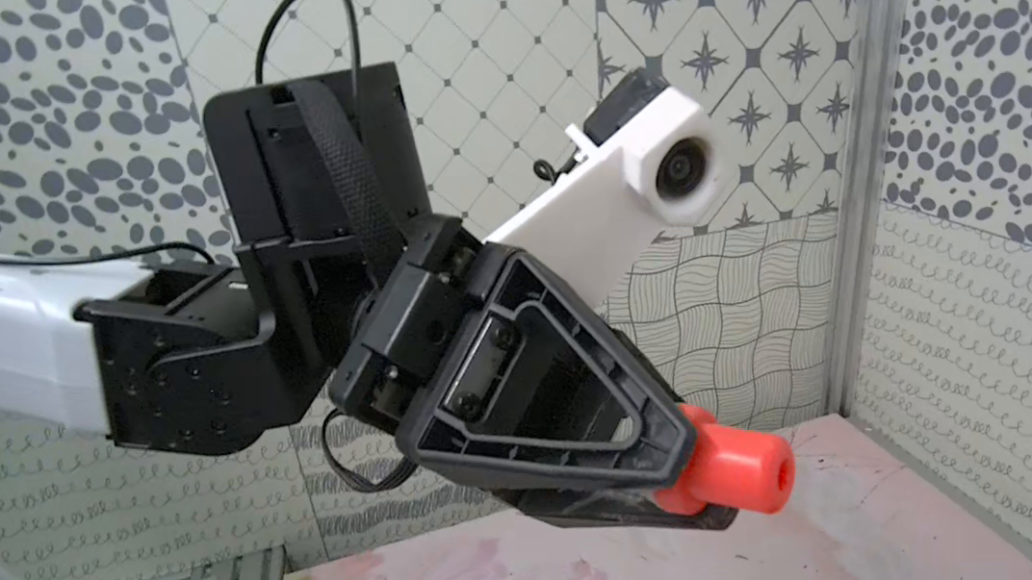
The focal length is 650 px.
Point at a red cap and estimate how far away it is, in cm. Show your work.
Pixel: (738, 473)
Edge pixels: (690, 461), (790, 490)
Size in the image = sqrt((790 - 690)^2 + (490 - 461)^2) = 104 px
Real size: about 2.5 cm
Distance = focal length * real size / size in the image = 650 * 2.5 / 104 = 15.6 cm
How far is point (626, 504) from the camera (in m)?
0.183
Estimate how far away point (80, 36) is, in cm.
48.4
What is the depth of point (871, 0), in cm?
69.3
